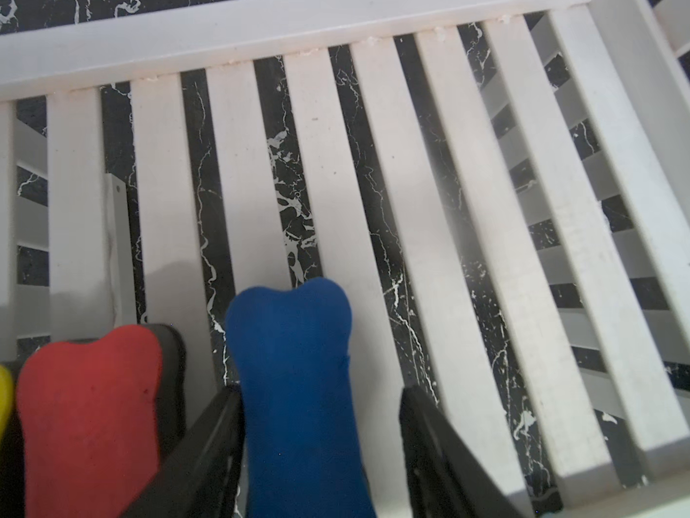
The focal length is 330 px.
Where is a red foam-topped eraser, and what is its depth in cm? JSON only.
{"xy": [85, 392], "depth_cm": 8.8}
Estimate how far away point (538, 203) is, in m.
0.135
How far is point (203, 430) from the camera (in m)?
0.075
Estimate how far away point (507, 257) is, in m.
0.119
